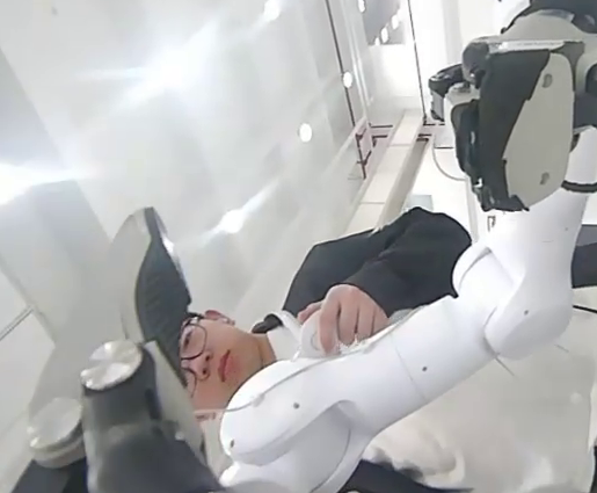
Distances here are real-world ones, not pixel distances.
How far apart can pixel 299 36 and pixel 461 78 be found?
283.08 inches

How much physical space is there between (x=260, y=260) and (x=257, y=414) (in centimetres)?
628.7

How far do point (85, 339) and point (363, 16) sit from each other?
25.842ft

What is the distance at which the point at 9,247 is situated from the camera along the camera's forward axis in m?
5.33

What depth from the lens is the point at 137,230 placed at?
0.12 metres

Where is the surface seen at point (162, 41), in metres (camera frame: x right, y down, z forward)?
(-1.363, -2.189, 5.571)

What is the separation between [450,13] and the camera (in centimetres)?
634.4

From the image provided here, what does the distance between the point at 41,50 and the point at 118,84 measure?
677mm

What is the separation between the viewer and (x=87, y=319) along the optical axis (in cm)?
10.4

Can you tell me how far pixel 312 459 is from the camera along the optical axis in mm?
570

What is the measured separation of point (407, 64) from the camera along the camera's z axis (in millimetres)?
7203

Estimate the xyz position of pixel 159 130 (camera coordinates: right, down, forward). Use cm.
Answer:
(-138.4, -126.5, 571.7)

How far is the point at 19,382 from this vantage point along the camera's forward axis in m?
5.57

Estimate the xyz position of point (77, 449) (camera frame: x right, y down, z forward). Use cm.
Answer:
(-3.0, 2.8, 8.7)

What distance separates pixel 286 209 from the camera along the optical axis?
7045 mm

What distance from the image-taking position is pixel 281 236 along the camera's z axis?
277.42 inches

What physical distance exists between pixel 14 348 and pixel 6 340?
4.36 inches
